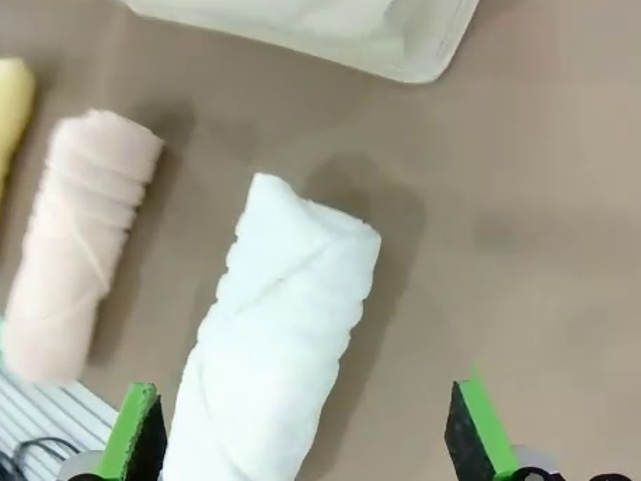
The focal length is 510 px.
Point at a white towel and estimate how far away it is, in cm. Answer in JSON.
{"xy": [262, 363], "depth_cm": 26.8}
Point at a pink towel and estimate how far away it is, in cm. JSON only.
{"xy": [104, 156], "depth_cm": 31.9}
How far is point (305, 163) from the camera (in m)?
0.33
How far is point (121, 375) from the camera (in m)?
0.40
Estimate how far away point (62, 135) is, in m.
0.32
